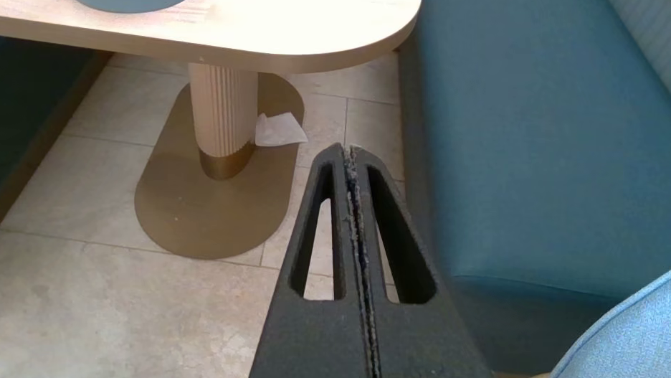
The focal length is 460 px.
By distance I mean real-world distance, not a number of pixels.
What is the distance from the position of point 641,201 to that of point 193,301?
833mm

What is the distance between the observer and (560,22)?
3.413 ft

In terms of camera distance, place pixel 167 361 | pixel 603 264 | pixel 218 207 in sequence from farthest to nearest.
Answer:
1. pixel 218 207
2. pixel 167 361
3. pixel 603 264

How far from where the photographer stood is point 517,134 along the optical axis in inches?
30.34

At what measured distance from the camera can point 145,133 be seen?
1262 millimetres

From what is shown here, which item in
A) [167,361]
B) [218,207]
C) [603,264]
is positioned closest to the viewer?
[603,264]

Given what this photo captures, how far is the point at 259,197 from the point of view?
1.174 m

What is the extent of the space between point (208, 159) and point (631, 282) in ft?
2.994

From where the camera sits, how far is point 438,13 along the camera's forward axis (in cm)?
102.1

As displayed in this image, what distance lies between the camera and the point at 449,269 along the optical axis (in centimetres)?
64.9

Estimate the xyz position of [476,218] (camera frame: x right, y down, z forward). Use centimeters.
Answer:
(19.0, 4.0, 65.3)

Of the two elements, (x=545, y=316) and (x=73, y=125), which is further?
(x=73, y=125)

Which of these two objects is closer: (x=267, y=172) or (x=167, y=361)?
(x=167, y=361)

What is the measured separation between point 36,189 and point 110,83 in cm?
44.0

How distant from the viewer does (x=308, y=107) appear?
1.437 metres

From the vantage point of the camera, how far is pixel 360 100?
1.484 meters

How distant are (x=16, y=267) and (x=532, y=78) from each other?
1.132m

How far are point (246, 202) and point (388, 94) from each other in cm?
63.2

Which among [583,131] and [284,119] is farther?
[284,119]

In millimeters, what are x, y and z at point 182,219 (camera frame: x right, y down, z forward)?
(-380, 74, 1105)

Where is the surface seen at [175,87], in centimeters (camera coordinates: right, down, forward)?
(-50.6, -31.6, 140.5)

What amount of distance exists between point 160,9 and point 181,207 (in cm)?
79.9

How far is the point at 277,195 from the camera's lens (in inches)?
46.64
